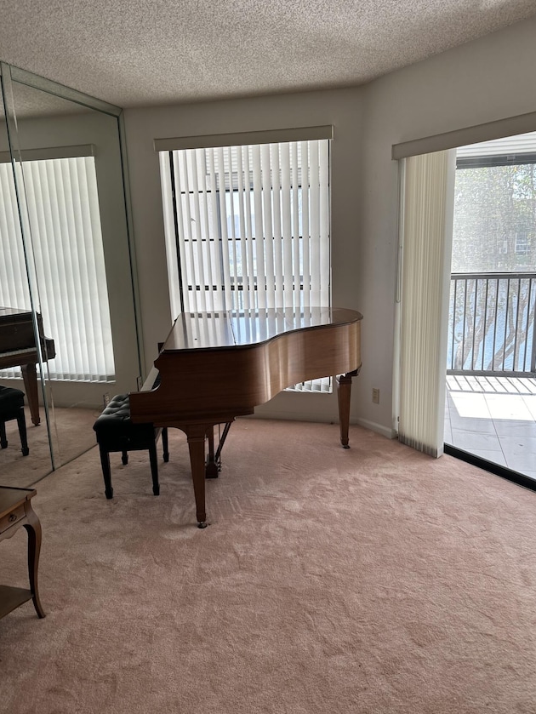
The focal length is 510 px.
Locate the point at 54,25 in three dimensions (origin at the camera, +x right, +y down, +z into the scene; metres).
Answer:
(-0.98, -1.53, 2.37)

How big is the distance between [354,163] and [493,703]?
3243 millimetres

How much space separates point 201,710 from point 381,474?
187 centimetres

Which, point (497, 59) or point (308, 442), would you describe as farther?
point (308, 442)

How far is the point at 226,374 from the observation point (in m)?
2.49

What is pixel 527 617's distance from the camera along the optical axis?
2006 millimetres

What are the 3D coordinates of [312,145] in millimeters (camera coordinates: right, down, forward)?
(326, -1544, 3749)

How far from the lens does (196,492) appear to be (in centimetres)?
267

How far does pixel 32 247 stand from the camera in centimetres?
313

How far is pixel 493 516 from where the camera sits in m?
2.72

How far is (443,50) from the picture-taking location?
9.51 ft

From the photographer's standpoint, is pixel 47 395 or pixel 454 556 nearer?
pixel 454 556

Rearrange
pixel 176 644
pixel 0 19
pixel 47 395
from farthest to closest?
1. pixel 47 395
2. pixel 0 19
3. pixel 176 644

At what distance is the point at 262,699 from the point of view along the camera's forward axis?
1679 millimetres

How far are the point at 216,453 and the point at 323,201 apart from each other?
2001 mm

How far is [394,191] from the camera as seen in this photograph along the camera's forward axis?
3460 millimetres

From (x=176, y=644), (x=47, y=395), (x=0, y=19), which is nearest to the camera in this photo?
(x=176, y=644)

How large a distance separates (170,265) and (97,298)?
0.68 meters

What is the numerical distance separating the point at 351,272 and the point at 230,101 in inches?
60.4

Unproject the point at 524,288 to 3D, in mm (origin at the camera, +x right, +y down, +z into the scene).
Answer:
(2516, -667, 5042)

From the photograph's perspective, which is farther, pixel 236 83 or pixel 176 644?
pixel 236 83

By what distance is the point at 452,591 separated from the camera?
2160 mm

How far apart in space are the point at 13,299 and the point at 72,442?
3.63 ft
